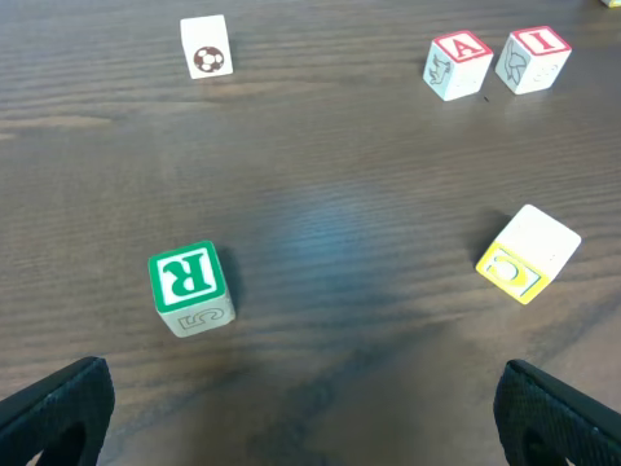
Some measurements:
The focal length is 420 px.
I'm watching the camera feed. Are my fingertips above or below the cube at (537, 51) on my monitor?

below

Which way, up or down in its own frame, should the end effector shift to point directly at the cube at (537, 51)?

up

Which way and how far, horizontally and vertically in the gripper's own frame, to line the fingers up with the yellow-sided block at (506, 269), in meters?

right: 0.099 meters, then down: 0.032 meters

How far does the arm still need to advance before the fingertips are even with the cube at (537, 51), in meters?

0.226 meters

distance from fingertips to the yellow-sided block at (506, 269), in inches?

5.7 inches

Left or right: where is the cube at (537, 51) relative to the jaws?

right

